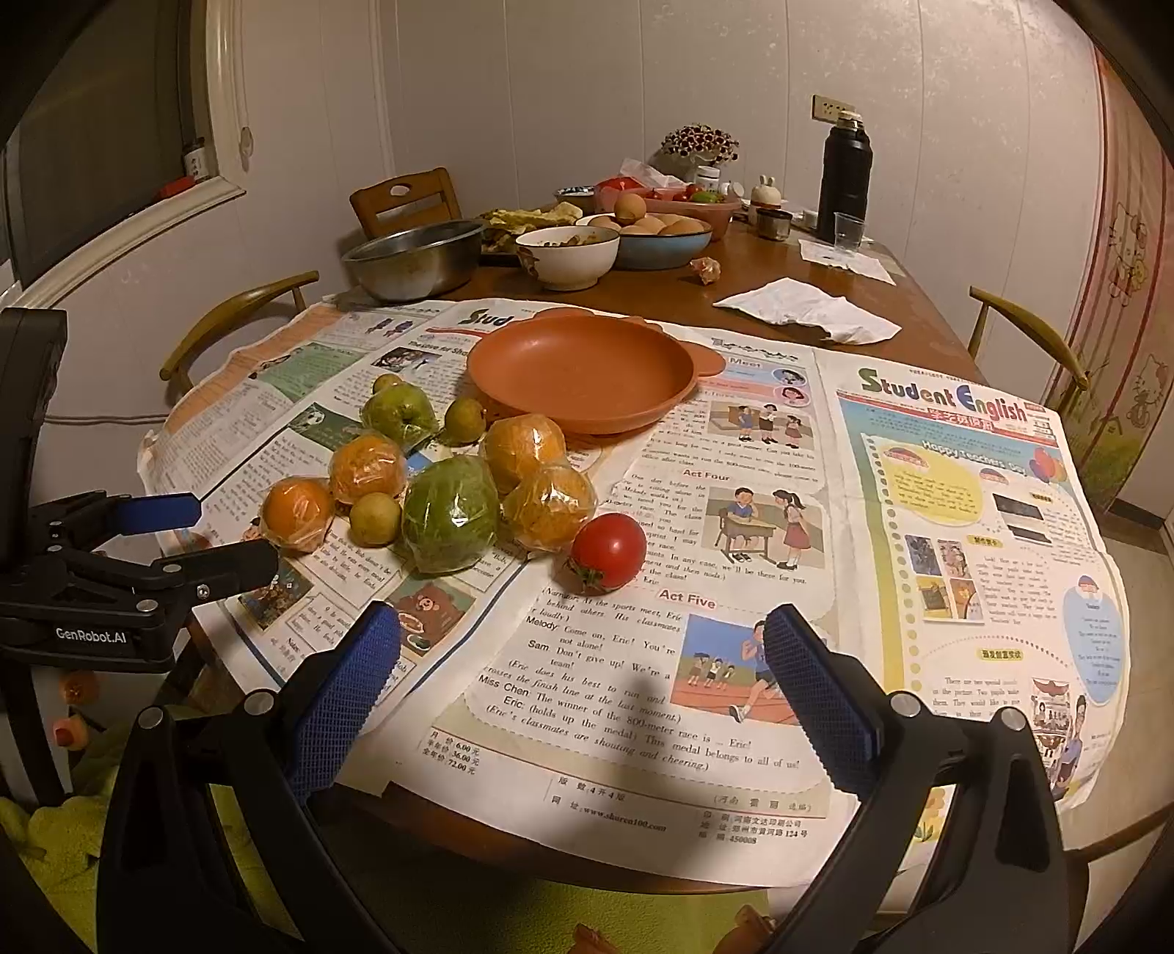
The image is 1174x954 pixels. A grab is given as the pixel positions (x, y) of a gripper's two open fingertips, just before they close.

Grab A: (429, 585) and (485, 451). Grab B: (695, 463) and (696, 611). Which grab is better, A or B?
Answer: A

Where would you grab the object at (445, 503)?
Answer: [[572, 633], [605, 479]]

